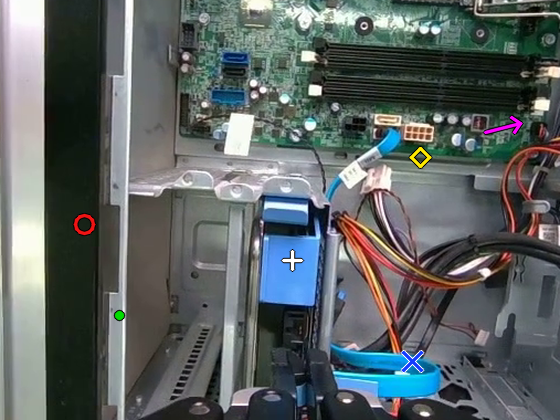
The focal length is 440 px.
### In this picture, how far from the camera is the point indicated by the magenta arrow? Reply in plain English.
It's about 290 mm away.

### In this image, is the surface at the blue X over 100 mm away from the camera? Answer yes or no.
yes

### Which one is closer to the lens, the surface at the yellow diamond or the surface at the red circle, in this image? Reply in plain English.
The surface at the red circle, by the look of it.

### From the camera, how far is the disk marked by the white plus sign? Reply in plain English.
Close to 164 mm.

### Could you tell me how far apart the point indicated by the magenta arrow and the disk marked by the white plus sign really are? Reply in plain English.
Just about 214 mm.

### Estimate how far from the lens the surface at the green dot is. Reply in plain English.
Close to 159 mm.

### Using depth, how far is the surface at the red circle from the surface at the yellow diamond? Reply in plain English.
231 mm or so.

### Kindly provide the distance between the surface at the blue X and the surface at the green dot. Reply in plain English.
Roughly 135 mm.

